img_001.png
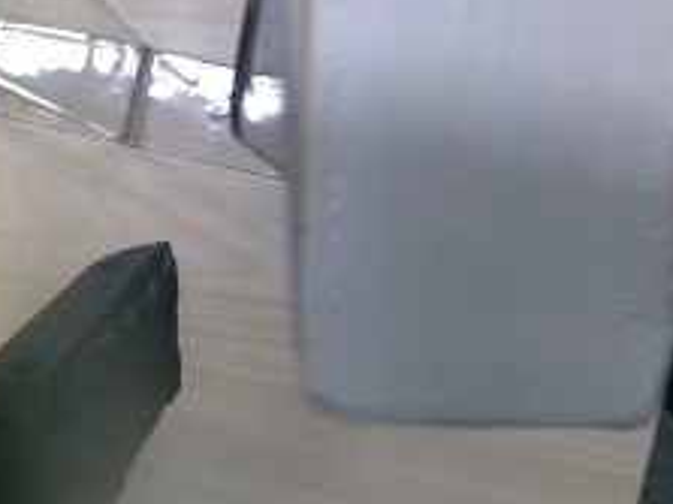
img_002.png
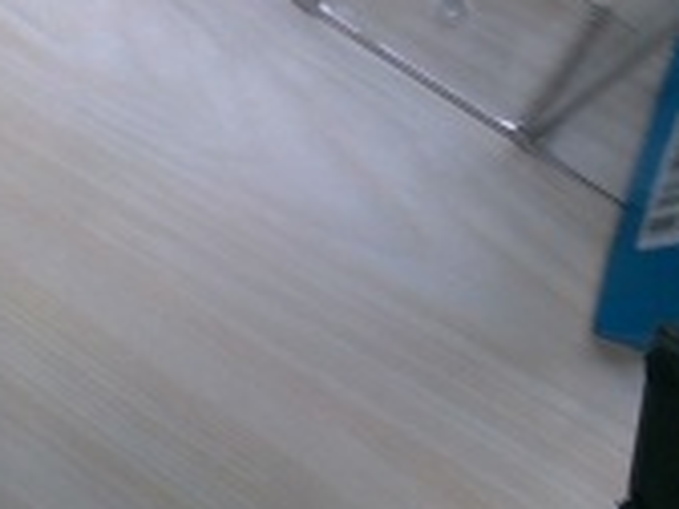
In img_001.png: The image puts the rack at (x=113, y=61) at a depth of 306 millimetres.
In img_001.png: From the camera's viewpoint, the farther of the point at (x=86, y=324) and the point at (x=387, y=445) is the point at (x=387, y=445).
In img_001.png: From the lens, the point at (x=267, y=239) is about 300 millimetres away.
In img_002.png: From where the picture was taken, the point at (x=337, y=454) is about 261 millimetres away.
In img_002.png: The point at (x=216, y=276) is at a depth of 263 millimetres.
